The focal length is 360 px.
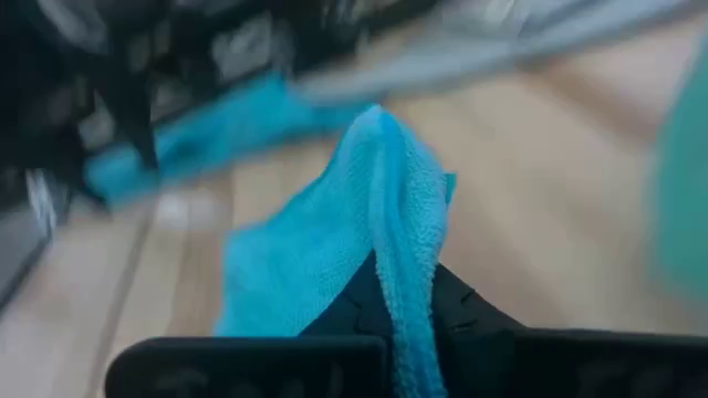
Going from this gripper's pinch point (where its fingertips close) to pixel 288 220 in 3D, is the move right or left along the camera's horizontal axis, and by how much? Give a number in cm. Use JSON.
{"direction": "left", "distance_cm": 4.1}

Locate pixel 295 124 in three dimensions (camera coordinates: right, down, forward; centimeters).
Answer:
(-6.1, -7.8, 36.7)

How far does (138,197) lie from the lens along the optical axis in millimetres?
390

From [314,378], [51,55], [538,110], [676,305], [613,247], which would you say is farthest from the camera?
[538,110]

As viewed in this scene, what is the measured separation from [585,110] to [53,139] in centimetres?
34.7

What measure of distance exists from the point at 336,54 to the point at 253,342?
47.8 centimetres

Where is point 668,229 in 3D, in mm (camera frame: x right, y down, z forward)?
(145, 13, 165)

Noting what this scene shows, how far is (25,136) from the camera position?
213 mm

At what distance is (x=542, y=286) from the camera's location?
0.551 ft

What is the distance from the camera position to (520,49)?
30.6cm

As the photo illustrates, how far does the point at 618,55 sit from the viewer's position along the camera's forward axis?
0.269 meters

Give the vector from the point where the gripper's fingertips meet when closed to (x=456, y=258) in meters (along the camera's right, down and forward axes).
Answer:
(0.044, 0.012, 0.087)

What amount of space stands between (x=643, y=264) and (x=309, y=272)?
147 millimetres

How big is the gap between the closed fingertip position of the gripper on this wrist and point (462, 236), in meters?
0.108

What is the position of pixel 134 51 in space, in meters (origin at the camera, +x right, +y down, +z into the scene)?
(-0.138, -0.093, 0.222)

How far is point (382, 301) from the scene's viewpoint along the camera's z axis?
0.071 m

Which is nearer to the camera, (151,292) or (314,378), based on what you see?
(314,378)

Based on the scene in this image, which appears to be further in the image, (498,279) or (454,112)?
(454,112)

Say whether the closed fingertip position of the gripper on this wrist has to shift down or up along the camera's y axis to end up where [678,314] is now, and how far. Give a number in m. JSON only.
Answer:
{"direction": "down", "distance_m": 0.026}

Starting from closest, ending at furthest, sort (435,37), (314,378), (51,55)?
(314,378)
(51,55)
(435,37)

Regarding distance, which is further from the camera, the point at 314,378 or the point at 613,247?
the point at 613,247

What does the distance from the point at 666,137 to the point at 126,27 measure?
1.055 ft

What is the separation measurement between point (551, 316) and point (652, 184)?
9.4 centimetres

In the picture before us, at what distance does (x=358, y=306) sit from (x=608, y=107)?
0.248m

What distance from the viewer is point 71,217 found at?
1.374 feet

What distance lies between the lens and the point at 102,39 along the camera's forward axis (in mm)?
209

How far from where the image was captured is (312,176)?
29.9cm
